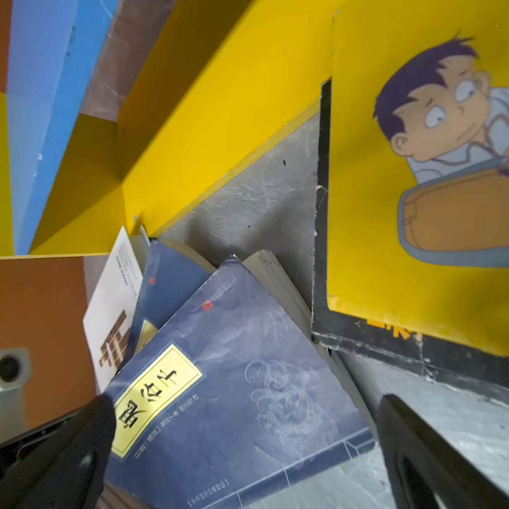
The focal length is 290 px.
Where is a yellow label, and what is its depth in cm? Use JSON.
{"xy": [173, 373], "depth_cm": 21.5}
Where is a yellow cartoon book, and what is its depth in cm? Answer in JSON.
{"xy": [489, 216], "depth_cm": 10.5}
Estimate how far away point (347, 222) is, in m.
0.145
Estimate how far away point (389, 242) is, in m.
0.132
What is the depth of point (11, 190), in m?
0.333
